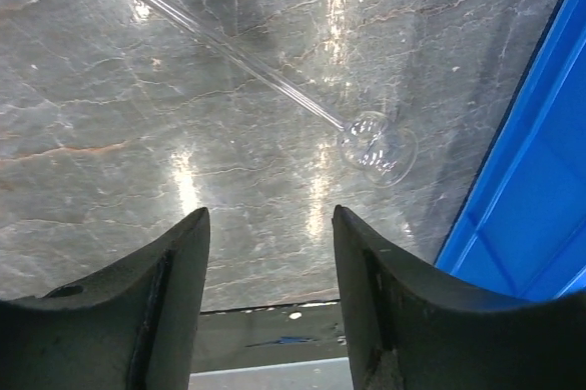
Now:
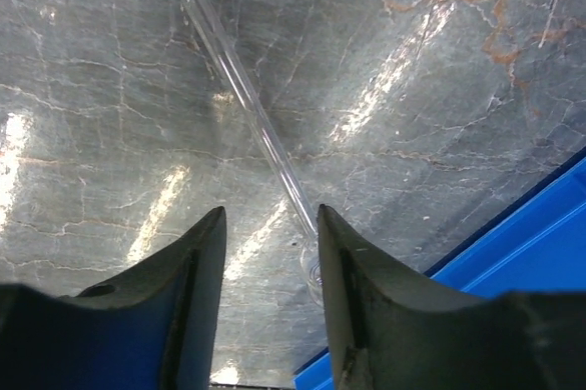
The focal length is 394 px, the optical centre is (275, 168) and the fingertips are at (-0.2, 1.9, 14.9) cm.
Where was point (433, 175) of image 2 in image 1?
[429, 23]
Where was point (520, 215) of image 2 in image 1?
[563, 20]
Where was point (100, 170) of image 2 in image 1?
[155, 136]
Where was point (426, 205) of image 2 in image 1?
[445, 56]
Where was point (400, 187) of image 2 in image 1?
[403, 50]
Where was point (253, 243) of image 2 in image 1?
[303, 154]
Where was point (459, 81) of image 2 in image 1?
out of view
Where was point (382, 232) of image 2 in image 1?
[417, 101]
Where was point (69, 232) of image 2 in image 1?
[166, 191]
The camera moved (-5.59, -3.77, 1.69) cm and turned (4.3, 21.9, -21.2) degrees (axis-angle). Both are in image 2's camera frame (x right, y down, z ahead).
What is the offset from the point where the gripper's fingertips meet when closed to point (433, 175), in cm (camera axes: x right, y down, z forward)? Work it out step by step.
Same point in image 1: (429, 23)
Lens distortion: small
Without the rotation = (429, 23) rotated by (-4.3, -21.9, 21.2) degrees = (305, 98)
Parallax in x = 305 − 433 = -128 px
Pixels from centre = 305 − 275 = 30 px
Depth = (focal length × move right − pixels from centre × move ahead) ÷ parallax = (394 × (-5.59) − 30 × 1.69) ÷ (-128) = (-2202.46 − 50.7) ÷ (-128) = -2253.16 ÷ (-128) = 17.6 cm
Right of the camera = (x − centre x) × depth ÷ focal length = (433 − 275) × 17.6 ÷ 394 = 7.1 cm
Down from the camera = (y − centre y) × depth ÷ focal length = (175 − 168) × 17.6 ÷ 394 = 0.3 cm
From the fingertips = (right, down, depth) − fingertips = (7.1, 0.3, 17.6) − (-0.2, 1.9, 14.9) = (7.3, -1.6, 2.7) cm
Between the fingers? no
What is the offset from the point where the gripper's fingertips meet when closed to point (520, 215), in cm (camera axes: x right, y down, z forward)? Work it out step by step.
Same point in image 1: (563, 20)
Lens distortion: small
Without the rotation = (563, 20) rotated by (-4.3, -21.9, 21.2) degrees = (396, 143)
Parallax in x = 396 − 520 = -124 px
Pixels from centre = 396 − 275 = 121 px
Depth = (focal length × move right − pixels from centre × move ahead) ÷ parallax = (394 × (-5.59) − 121 × 1.69) ÷ (-124) = (-2202.46 − 204.49) ÷ (-124) = -2406.95 ÷ (-124) = 19.4 cm
Right of the camera = (x − centre x) × depth ÷ focal length = (520 − 275) × 19.4 ÷ 394 = 12.1 cm
Down from the camera = (y − centre y) × depth ÷ focal length = (215 − 168) × 19.4 ÷ 394 = 2.3 cm
From the fingertips = (right, down, depth) − fingertips = (12.1, 2.3, 19.4) − (-0.2, 1.9, 14.9) = (12.3, 0.4, 4.5) cm
Between the fingers? no
